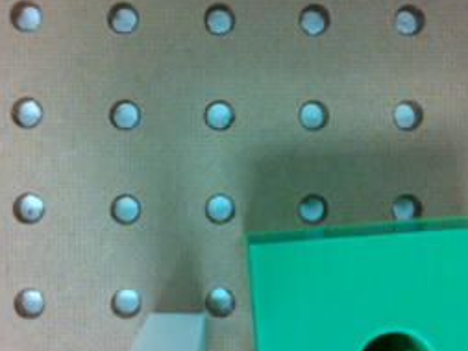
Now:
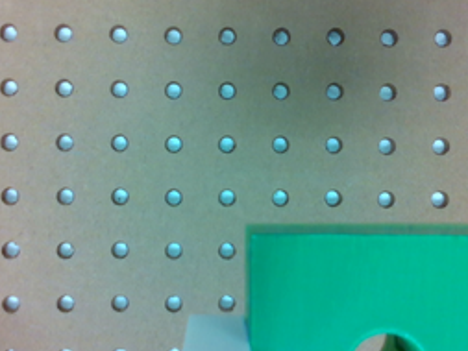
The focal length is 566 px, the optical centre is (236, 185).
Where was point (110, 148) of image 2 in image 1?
[11, 123]
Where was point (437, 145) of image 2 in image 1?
out of view
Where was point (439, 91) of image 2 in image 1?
out of view
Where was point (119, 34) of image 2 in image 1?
out of view
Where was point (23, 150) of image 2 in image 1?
out of view
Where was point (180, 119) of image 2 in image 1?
[136, 70]
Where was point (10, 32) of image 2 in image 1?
out of view
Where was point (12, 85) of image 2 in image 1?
out of view
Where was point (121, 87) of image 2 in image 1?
[31, 15]
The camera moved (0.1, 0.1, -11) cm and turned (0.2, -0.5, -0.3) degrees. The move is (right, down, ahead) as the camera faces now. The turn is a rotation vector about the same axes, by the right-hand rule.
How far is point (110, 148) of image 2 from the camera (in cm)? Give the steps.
Same point in image 1: (11, 123)
Lens distortion: small
Corrected for the turn = (11, 123) rotated by (-0.2, 0.5, 0.3) degrees = (17, 124)
Disparity in x = 17 - 110 = -93 px
Pixels from centre = 17 - 236 = -219 px
Depth = (focal length * move right - pixels from centre * move ahead) / disparity = (566 * 0.1 - (-219) * (-11)) / (-93) = (56.6 - 2409) / (-93) = -2352.4 / (-93) = 25.3 cm
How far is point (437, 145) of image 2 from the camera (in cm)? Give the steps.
Same point in image 1: out of view, so can't triangulate
Estimated depth: about 26.3 cm
